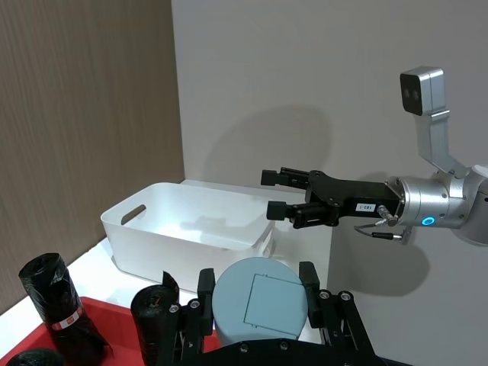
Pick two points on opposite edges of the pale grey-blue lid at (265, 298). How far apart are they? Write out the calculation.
Physical size: about 4.9 cm
Endpoints: (212, 304), (306, 295)
Size in pixels = sqrt((306 - 212)^2 + (304 - 295)^2) = 94 px
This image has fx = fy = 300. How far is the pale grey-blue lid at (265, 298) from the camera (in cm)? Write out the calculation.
Depth = focal length * physical size / size in pixels = 300 * 4.9 / 94 = 15.6 cm
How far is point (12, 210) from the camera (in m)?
0.47
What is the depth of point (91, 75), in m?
0.59
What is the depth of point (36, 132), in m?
0.50
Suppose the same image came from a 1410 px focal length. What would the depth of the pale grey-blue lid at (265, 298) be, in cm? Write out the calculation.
Depth = focal length * physical size / size in pixels = 1410 * 4.9 / 94 = 73.5 cm
